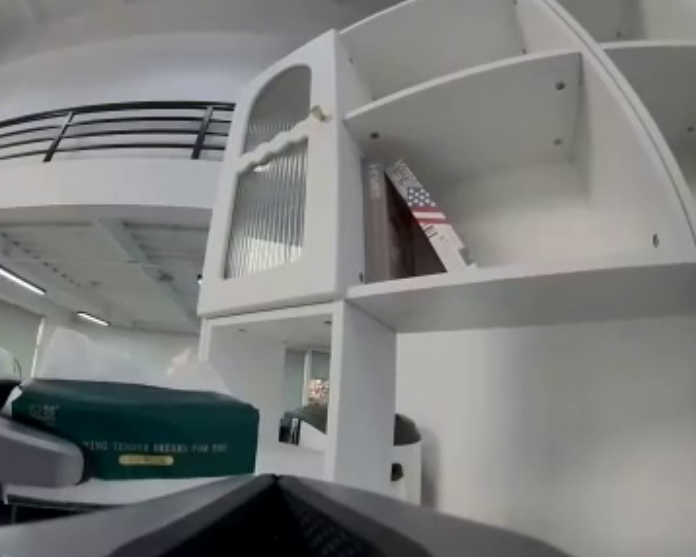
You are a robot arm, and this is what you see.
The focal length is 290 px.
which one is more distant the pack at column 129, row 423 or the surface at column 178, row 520 The pack at column 129, row 423.
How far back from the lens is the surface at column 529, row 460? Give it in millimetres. 765 mm.
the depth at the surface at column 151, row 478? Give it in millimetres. 112 mm.
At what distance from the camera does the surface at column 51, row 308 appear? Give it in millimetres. 4030 mm.
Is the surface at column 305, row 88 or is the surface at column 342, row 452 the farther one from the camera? The surface at column 305, row 88.
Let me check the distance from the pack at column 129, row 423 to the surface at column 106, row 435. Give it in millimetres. 14 mm.
